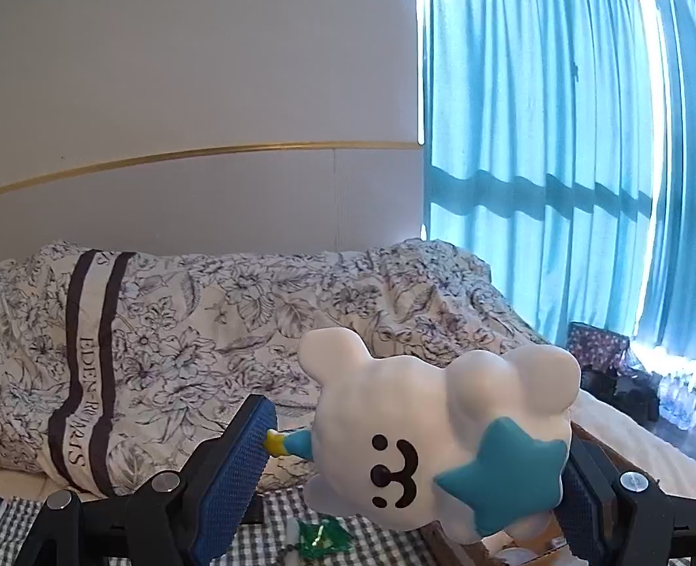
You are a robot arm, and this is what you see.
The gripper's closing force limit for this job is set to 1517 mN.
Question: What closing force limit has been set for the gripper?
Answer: The gripper's closing force limit is set to 1517 mN.

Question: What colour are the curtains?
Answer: Turquoise blue

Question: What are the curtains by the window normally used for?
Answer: Blocking light and giving privacy

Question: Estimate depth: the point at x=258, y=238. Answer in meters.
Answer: Roughly 1.3 metres.

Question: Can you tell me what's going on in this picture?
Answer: A gripper is holding a toy with an animal face in front of a floral-covered piece of furniture, with curtains at the right.

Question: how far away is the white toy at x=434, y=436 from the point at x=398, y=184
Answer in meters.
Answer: Roughly 1.4 metres.

